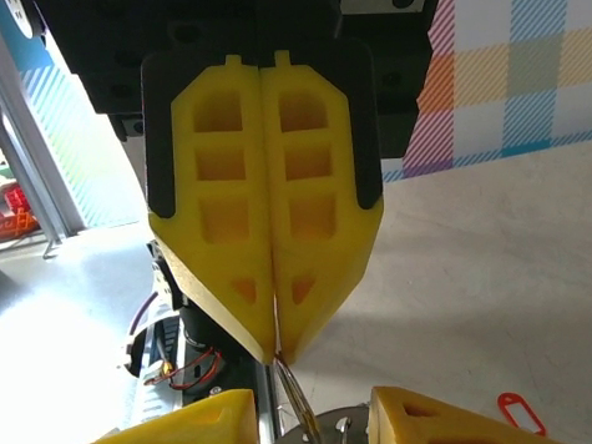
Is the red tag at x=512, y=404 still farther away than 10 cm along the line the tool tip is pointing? yes
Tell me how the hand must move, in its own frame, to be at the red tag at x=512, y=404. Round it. 0.17 m right, 0.24 m down, 0.23 m forward
